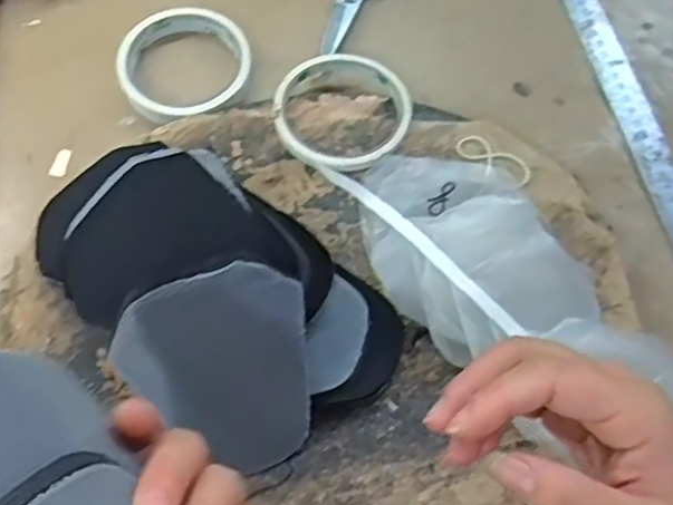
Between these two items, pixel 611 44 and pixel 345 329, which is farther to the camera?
pixel 611 44

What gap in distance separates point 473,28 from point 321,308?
0.239m

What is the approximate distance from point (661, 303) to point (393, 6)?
0.875ft

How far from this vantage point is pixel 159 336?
0.326 m

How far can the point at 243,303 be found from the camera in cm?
33.2

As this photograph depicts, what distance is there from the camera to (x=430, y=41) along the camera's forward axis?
48.3 cm

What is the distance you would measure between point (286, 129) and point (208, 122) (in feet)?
0.172

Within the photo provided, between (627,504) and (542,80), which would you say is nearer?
(627,504)

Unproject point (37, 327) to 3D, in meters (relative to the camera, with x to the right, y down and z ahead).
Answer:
(-0.169, 0.042, 0.375)

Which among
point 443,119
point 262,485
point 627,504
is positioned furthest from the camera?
point 443,119

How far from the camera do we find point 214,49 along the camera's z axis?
0.464 m

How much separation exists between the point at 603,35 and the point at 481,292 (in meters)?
0.228

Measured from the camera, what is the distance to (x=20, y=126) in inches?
17.30

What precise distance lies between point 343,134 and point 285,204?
62 mm

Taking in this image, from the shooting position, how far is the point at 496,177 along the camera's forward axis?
0.421m

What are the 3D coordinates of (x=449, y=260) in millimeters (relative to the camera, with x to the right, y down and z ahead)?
(63, 4, 387)

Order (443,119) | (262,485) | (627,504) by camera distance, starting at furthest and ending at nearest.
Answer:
(443,119) → (262,485) → (627,504)

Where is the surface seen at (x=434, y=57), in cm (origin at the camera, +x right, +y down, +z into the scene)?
(7.0, -13.9, 48.5)

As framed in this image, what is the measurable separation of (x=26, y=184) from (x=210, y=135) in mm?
124

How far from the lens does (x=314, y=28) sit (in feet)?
1.547

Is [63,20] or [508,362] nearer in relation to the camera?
[508,362]

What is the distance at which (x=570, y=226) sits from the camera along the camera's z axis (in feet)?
1.389

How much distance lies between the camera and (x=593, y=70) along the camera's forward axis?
0.479 m
